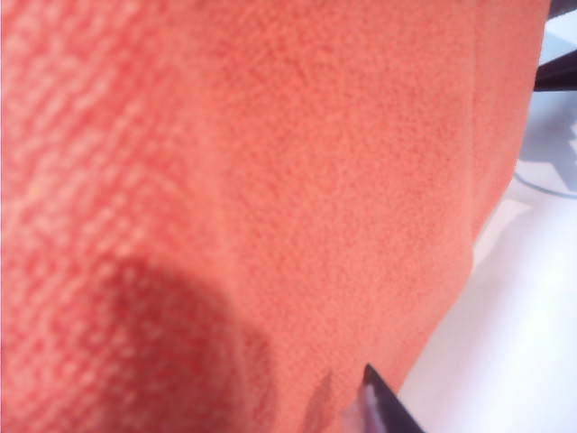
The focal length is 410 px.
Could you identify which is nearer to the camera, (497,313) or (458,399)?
(458,399)

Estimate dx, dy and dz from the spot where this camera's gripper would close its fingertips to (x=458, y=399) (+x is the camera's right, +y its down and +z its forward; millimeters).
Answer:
(93, 55, 116)

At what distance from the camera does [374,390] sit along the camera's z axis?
87mm

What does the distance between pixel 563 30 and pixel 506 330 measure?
1.083 ft

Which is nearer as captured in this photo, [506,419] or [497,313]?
[506,419]

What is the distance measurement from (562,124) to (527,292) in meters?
0.161

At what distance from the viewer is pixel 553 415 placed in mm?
210

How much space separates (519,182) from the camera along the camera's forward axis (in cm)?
29.1

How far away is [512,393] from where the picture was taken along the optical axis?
0.704 ft

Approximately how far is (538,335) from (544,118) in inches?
7.29

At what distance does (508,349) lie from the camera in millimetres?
227

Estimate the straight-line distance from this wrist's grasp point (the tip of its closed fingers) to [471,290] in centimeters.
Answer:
18.7

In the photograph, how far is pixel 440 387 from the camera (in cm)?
21.4

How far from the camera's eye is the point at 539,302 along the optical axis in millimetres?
243

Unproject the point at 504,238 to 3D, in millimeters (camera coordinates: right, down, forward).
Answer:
(134, 14, 265)

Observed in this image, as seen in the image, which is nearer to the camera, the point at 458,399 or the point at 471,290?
the point at 458,399

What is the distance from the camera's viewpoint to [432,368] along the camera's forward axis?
8.60 inches

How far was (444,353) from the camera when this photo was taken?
0.223 meters

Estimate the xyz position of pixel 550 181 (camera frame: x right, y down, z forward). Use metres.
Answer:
(0.181, -0.025, 0.294)

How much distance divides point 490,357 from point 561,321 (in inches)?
2.05

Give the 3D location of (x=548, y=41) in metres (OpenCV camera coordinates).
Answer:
(0.239, -0.167, 0.388)

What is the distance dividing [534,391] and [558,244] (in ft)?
0.328

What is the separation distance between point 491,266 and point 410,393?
97mm
